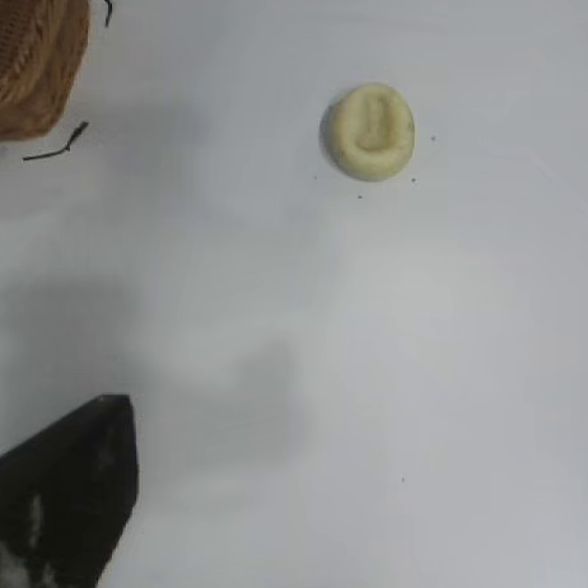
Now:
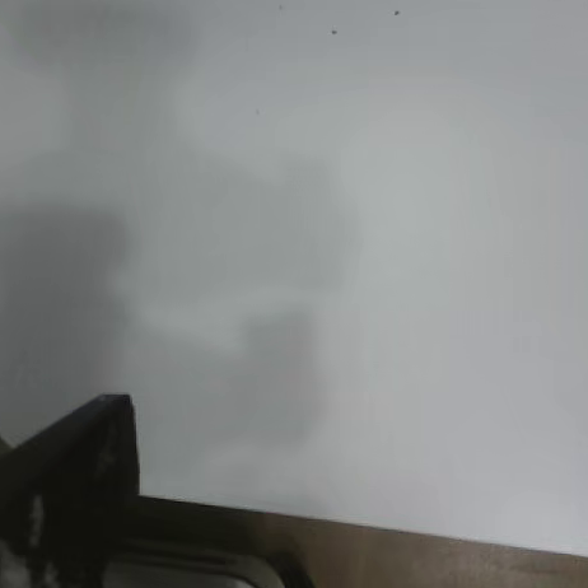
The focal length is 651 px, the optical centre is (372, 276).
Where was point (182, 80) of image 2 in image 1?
[240, 249]
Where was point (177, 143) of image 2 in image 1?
[234, 302]
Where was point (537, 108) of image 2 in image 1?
[540, 270]
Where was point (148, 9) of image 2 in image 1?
[213, 190]
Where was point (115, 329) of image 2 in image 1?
[177, 467]
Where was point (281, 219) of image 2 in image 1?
[321, 368]
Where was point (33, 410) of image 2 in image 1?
hidden
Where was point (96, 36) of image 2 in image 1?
[169, 213]
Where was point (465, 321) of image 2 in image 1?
[482, 461]
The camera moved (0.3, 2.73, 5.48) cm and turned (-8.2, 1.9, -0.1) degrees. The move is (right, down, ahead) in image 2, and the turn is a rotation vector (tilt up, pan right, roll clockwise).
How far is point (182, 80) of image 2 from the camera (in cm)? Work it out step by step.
In image 1: (240, 249)
Lens distortion: small
Corrected for the turn = (240, 249) rotated by (8.2, -1.9, 0.1) degrees = (215, 154)
Disparity in y = 154 - 80 = 74 px
Pixels from centre = 154 - 276 = -122 px
Depth = (focal length · move down - pixels from centre · move ahead) / disparity = (651 · 2.73 - (-122) · 5.48) / 74 = (1777.23 - (-668.56)) / 74 = 2445.79 / 74 = 33.1 cm
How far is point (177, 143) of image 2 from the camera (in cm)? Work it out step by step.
In image 1: (234, 302)
Lens distortion: small
Corrected for the turn = (234, 302) rotated by (8.2, -1.9, 0.1) degrees = (211, 208)
Disparity in y = 208 - 143 = 65 px
Pixels from centre = 208 - 276 = -68 px
Depth = (focal length · move down - pixels from centre · move ahead) / disparity = (651 · 2.73 - (-68) · 5.48) / 65 = (1777.23 - (-372.64)) / 65 = 2149.87 / 65 = 33.1 cm
